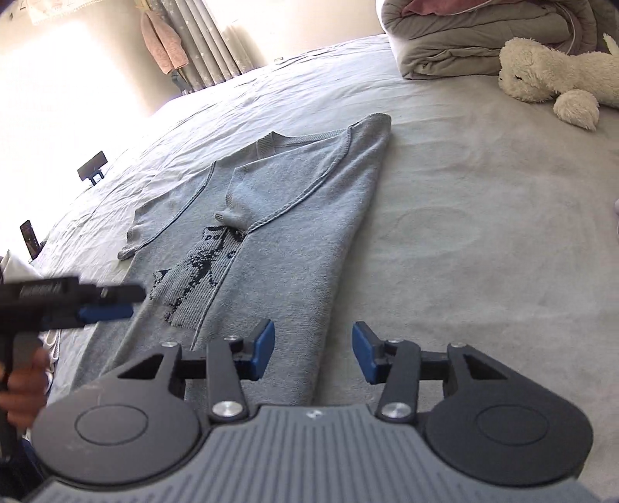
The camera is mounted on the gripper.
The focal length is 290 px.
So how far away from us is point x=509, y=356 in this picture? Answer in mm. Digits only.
146
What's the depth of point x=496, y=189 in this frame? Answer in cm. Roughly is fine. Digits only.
24
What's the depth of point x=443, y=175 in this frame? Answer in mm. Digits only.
277
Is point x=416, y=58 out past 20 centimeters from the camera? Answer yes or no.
Yes.
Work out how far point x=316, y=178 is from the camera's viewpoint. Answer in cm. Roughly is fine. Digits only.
34
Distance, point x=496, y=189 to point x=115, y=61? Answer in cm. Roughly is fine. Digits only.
281
